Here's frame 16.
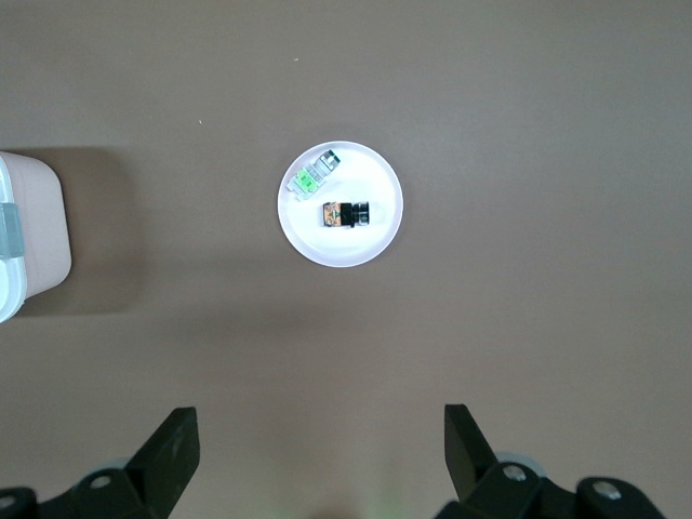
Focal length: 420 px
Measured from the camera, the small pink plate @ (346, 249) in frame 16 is 25.2 inches away.
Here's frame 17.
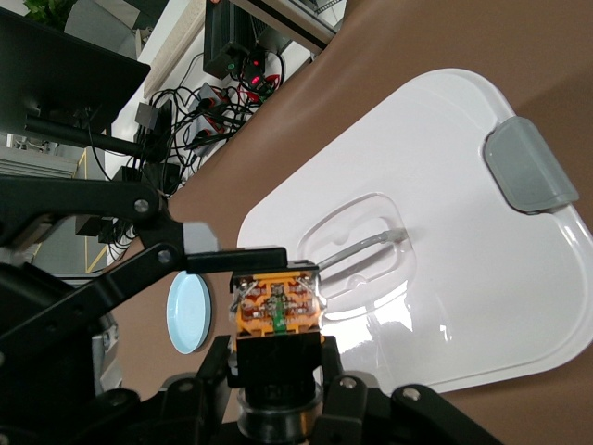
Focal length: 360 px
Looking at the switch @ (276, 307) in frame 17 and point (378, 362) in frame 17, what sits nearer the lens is the switch @ (276, 307) in frame 17.
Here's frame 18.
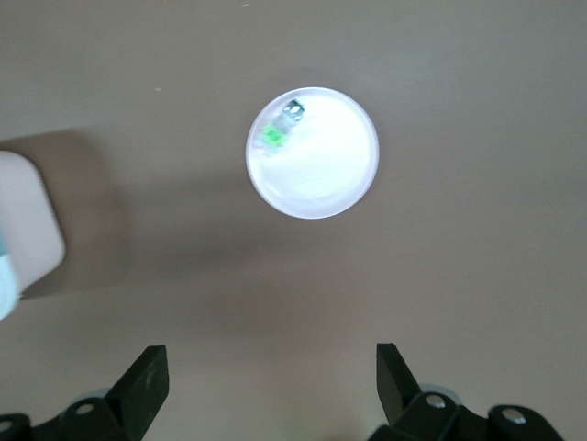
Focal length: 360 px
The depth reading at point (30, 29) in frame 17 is 27.5 inches.
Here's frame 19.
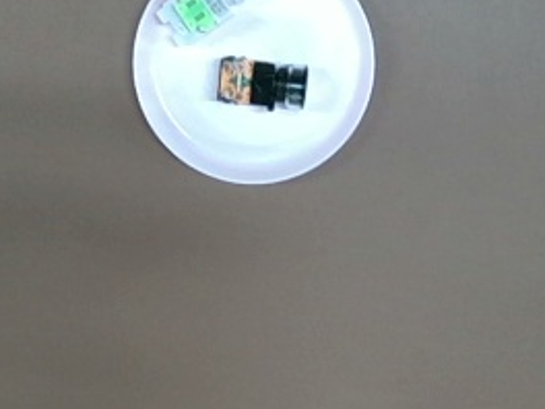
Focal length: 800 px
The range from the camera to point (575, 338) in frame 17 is 8.0 inches.
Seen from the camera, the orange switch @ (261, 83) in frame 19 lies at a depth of 24.1 inches.
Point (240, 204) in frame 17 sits 28.5 inches from the camera.
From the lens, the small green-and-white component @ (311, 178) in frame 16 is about 23.6 inches away.
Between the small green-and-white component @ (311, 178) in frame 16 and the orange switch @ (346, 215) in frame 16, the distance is 2.9 inches.
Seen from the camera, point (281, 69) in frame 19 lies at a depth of 24.1 inches.
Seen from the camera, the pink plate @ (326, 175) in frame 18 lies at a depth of 20.6 inches.
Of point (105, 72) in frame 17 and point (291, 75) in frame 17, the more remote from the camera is point (105, 72) in frame 17.
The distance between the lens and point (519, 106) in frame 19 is 24.9 inches.
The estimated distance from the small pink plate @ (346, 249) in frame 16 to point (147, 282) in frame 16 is 12.5 inches.
